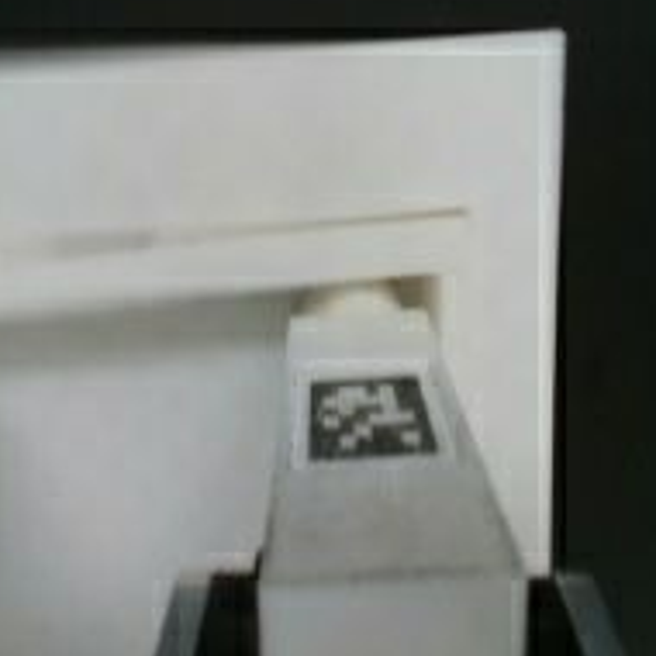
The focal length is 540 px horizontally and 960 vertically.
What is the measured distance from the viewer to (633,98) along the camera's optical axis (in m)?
0.14

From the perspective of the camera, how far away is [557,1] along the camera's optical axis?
0.14 metres

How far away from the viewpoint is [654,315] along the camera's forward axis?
0.15m

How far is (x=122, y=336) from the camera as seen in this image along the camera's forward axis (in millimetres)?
151

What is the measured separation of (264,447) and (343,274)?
47 mm

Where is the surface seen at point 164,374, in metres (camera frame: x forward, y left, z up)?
(0.153, 0.045, -0.007)

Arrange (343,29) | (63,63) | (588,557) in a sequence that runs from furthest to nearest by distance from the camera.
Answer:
(588,557) > (343,29) > (63,63)

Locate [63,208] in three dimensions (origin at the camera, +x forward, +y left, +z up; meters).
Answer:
(0.121, 0.057, 0.015)

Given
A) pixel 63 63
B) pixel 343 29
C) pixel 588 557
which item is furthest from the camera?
pixel 588 557

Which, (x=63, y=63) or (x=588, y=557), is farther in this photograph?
(x=588, y=557)

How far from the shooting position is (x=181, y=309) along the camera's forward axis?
150mm

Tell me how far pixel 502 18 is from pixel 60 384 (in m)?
0.13

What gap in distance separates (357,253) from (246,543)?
2.60 inches

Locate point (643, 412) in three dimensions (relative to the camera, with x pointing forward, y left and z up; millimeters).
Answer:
(160, -94, -14)

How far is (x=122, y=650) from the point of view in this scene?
165 millimetres

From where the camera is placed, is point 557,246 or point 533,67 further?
point 557,246

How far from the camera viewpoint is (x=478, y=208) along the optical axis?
4.82 inches

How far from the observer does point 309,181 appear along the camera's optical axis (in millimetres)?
121

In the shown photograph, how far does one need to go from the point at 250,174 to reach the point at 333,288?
0.084 ft

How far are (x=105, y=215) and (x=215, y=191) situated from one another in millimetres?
24

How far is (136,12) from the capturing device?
0.14 m

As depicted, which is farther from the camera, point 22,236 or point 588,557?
point 588,557

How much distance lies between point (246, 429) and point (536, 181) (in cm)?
8.6
